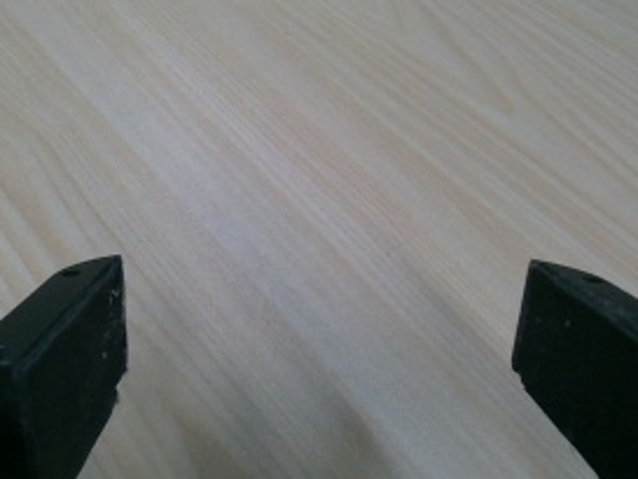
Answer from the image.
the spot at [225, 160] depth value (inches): 6.3
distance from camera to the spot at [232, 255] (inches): 5.7
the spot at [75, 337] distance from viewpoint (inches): 2.7
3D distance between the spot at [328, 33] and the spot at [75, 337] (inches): 6.5
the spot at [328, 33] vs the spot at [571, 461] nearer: spot at [571, 461]
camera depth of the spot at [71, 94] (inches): 6.2
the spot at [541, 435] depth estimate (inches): 5.5
